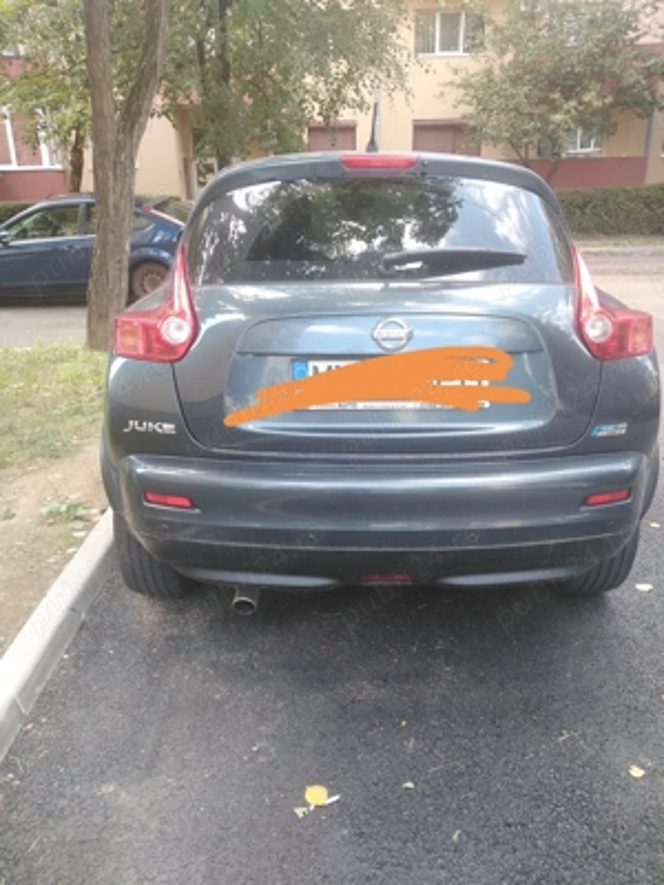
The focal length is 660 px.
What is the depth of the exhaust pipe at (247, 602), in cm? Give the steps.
Endpoints: (245, 585), (245, 615)
Physical size ≈ 9.1 cm
Size in pixels = 615 - 585 = 30 px
Depth = focal length × physical size / size in pixels = 660 × 9.1 / 30 = 200.2 cm
